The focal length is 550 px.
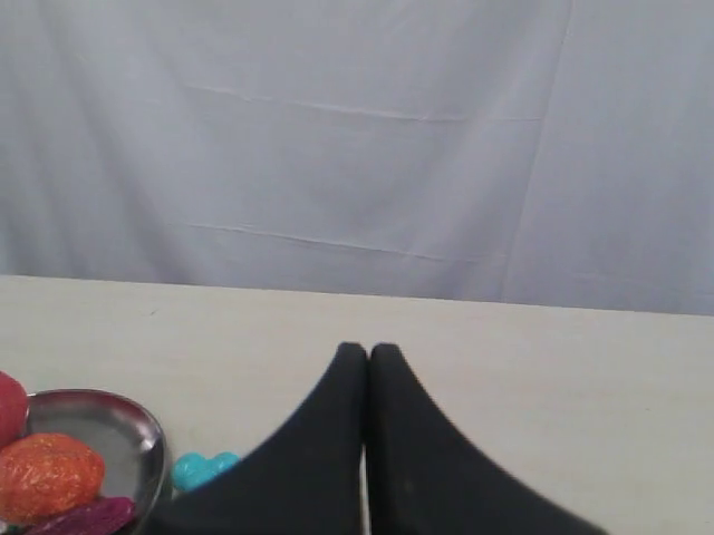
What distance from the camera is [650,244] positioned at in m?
0.99

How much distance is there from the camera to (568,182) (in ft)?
3.17

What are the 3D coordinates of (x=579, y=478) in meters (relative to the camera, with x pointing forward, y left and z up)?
(0.476, -0.192, -0.200)

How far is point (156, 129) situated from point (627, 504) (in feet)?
2.92

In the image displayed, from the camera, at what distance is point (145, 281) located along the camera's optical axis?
3.687 feet

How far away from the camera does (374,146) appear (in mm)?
1002

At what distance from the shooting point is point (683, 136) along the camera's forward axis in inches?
35.35

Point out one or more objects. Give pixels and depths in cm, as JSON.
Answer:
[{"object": "bone", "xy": [203, 469], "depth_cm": 45.3}]

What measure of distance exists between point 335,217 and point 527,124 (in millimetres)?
391

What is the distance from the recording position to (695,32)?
2.727 ft

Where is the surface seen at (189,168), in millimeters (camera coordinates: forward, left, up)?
(1024, 309, 142)

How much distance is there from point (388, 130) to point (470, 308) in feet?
1.32

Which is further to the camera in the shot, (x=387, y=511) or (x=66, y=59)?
(x=66, y=59)

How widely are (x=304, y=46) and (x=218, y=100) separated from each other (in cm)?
18.0

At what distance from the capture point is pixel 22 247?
105.3cm

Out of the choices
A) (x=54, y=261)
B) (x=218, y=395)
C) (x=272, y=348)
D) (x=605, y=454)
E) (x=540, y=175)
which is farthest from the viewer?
(x=54, y=261)

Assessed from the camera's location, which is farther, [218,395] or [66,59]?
[66,59]

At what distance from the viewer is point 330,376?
9.9 centimetres
